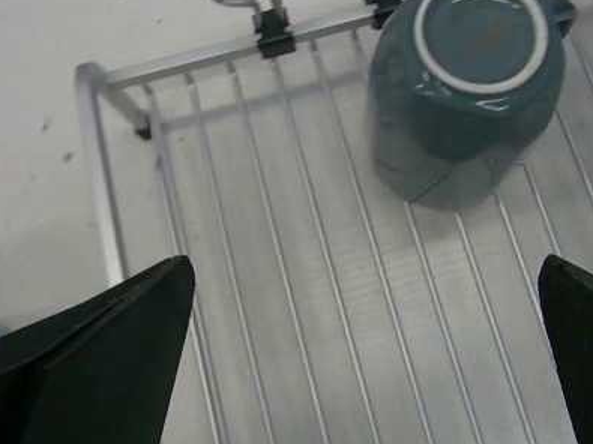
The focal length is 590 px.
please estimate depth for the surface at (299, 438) Around 330 millimeters
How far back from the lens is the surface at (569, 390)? Around 124 millimeters
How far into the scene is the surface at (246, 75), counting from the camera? Around 378 millimeters
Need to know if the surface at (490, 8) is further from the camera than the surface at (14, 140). No
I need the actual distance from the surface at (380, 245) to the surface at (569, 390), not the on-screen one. Around 223 millimeters
